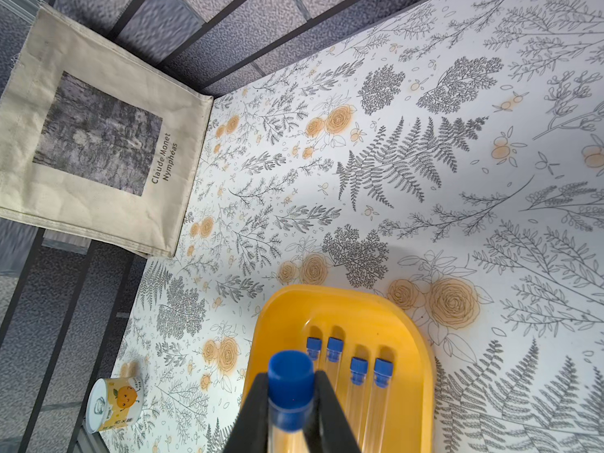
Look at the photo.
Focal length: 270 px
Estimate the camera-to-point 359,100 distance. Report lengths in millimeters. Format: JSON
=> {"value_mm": 368}
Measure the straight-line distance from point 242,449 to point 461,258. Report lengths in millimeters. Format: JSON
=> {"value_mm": 239}
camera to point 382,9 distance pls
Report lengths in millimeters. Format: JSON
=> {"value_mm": 405}
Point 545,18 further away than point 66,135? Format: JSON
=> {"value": false}
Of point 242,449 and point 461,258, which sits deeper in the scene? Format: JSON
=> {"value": "point 461,258"}
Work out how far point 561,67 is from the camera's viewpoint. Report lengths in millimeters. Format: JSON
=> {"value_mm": 245}
